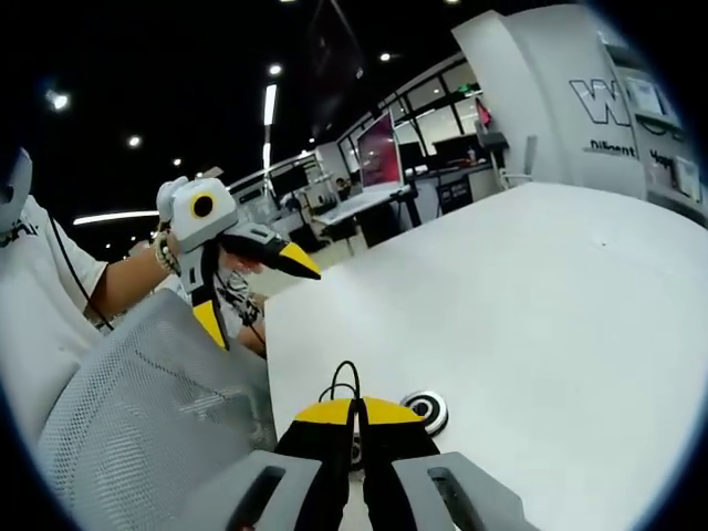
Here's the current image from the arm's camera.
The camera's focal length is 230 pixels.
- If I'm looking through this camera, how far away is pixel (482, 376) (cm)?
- ~18.1cm
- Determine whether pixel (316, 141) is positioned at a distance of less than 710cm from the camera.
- yes
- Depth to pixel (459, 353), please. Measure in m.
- ~0.217m
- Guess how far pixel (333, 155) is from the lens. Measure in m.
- ~4.500m
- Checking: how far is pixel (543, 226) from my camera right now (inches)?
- ~14.5in
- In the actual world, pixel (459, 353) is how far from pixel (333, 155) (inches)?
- ~201.3in
